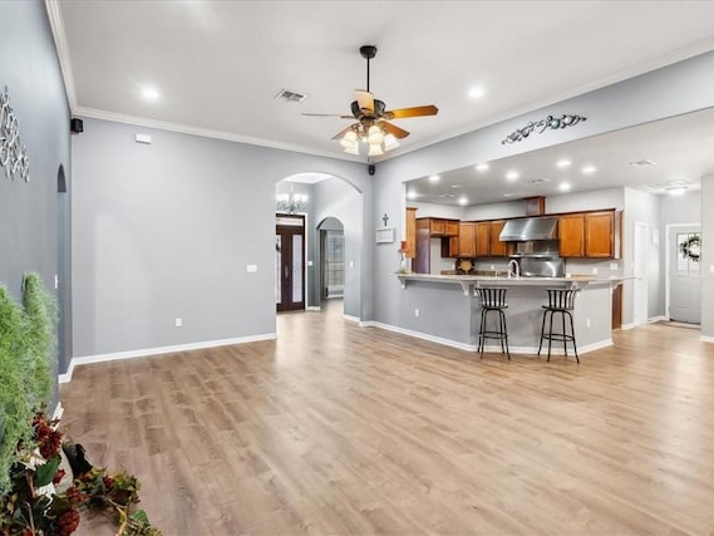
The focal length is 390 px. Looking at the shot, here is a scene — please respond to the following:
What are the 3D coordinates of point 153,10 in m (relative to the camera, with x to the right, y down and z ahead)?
(-1.58, -2.00, 3.06)

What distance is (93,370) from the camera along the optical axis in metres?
4.69

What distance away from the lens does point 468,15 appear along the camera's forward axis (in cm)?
312

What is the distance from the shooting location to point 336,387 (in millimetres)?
4140

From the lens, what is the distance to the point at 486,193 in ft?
27.4

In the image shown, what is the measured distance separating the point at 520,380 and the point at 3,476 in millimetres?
4315

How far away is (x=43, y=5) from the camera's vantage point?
2.66 meters

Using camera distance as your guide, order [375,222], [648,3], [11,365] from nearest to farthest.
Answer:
1. [11,365]
2. [648,3]
3. [375,222]

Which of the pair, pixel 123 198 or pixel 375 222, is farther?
pixel 375 222

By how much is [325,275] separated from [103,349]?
6.92 meters

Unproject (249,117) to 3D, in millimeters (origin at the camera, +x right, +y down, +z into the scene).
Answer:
(-1461, -2037, 5317)

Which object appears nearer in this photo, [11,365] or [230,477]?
[11,365]

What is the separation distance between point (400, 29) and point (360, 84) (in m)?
1.08

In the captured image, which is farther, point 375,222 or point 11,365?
point 375,222

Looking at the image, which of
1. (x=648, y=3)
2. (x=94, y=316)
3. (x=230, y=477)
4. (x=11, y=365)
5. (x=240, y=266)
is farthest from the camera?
(x=240, y=266)

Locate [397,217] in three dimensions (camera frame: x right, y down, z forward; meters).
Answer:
(0.72, -0.91, 7.10)

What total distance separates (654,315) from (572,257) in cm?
245

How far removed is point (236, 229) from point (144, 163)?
151 cm

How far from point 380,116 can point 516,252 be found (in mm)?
6701

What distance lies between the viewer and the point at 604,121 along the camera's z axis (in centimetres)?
415

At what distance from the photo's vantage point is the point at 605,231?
25.0 feet

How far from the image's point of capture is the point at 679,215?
28.0 ft

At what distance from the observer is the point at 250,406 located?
362 centimetres
